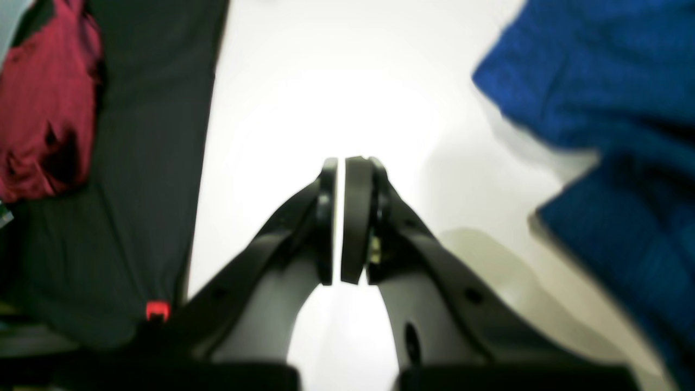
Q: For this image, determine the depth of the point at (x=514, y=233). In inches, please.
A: I'd say 6.3 inches.
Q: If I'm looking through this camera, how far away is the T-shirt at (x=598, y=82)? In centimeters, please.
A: The T-shirt at (x=598, y=82) sits about 14.8 centimeters away.
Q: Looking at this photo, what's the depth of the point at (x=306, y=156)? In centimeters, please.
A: It's 22.9 centimeters away.
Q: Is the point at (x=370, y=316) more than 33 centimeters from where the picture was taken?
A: No.
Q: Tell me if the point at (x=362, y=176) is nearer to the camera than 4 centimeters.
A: No.
